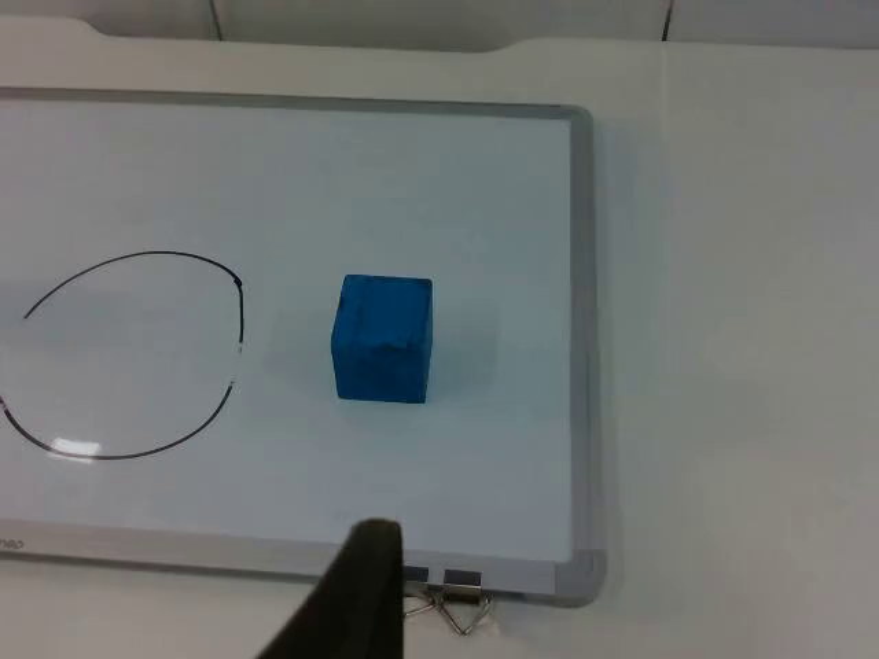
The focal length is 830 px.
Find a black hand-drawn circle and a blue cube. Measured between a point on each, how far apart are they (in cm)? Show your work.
Black hand-drawn circle: at (25, 433), depth ≈ 45.6 cm
Blue cube: at (382, 330), depth ≈ 42.3 cm
Gap across the image ≈ 20.2 cm
Depth gap = 45.6 − 42.3 = 3.3 cm
Straight-line distance = √(gap across the image² + depth gap²) = √(20.2² + 3.3²) = 20.5 cm
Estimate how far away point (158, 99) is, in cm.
64.9
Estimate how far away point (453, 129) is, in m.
0.608
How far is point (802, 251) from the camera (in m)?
0.524
